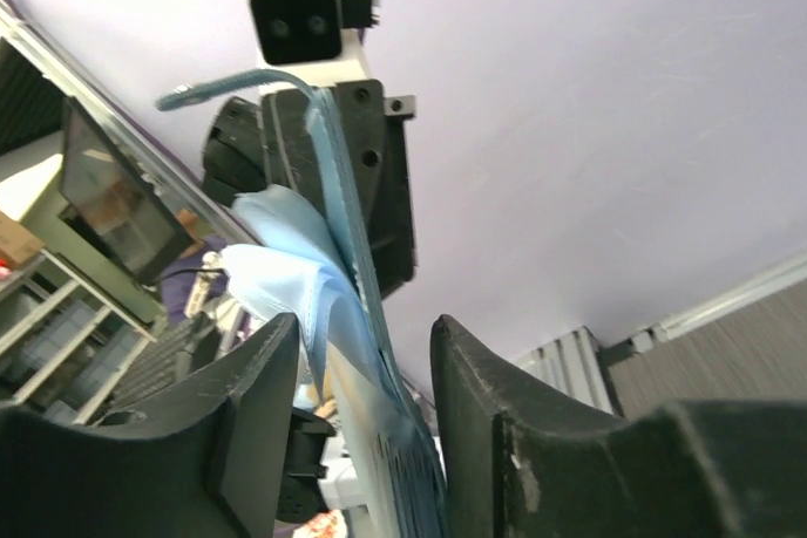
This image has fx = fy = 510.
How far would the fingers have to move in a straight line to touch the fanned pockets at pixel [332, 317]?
9 mm.

